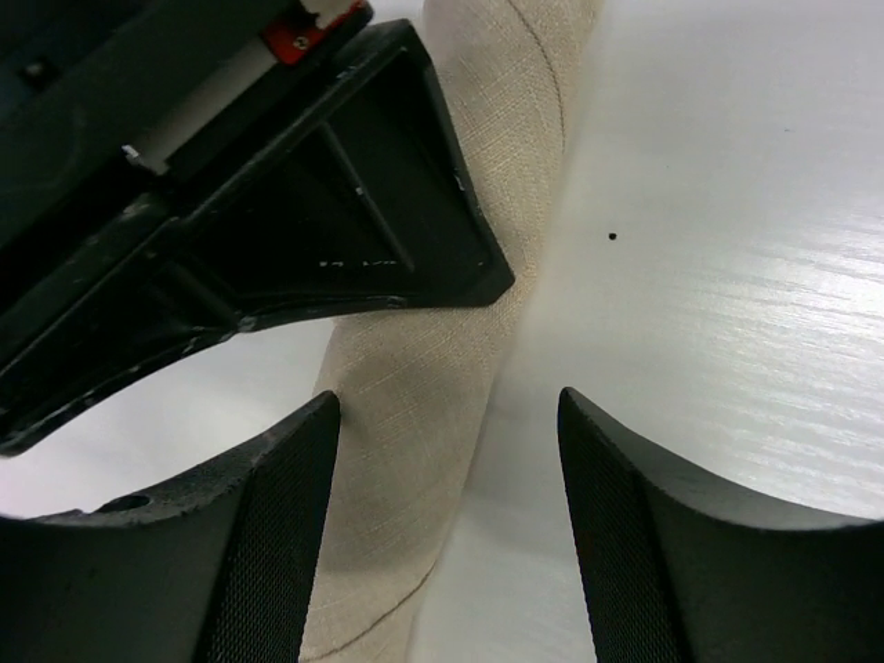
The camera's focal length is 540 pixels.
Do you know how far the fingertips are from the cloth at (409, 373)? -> The gap from the gripper tips to the cloth at (409, 373) is around 13 millimeters.
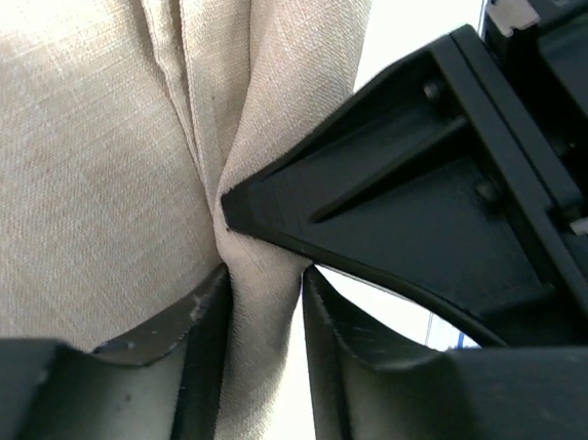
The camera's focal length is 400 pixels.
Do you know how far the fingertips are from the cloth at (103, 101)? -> The gap from the gripper tips to the cloth at (103, 101) is around 77 millimeters.
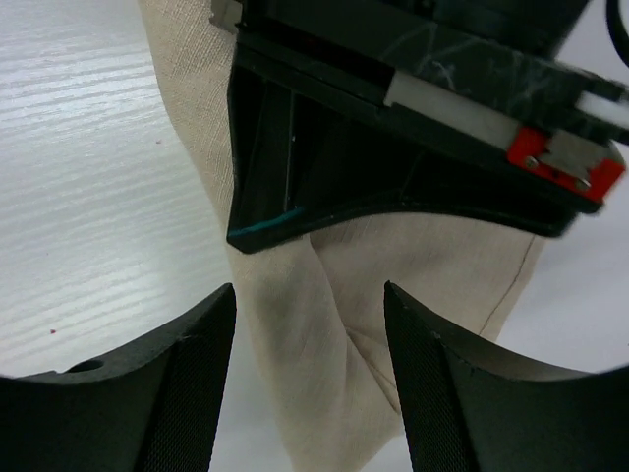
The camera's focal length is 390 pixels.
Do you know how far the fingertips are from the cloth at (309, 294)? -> The gap from the gripper tips to the cloth at (309, 294) is around 28 millimeters.
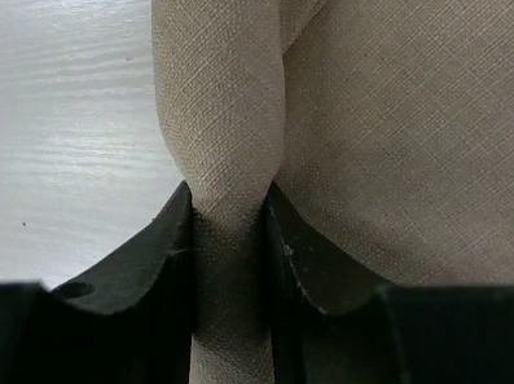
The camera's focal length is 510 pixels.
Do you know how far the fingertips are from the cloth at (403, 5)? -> The gap from the gripper tips to the cloth at (403, 5) is around 72 millimeters.
